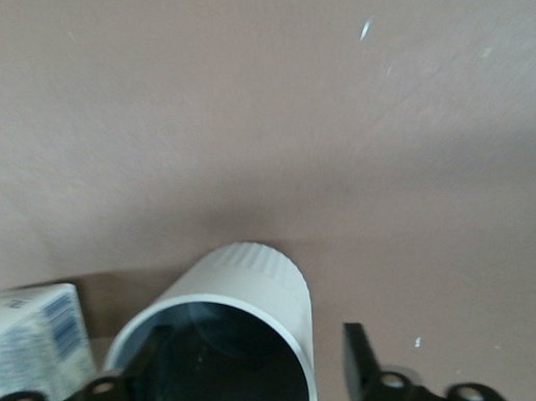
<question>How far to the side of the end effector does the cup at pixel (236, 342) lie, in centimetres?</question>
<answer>Best guess: 1.6 centimetres left.</answer>
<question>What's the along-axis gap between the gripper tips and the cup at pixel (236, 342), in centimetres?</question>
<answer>Roughly 5.8 centimetres ahead of the tips.</answer>
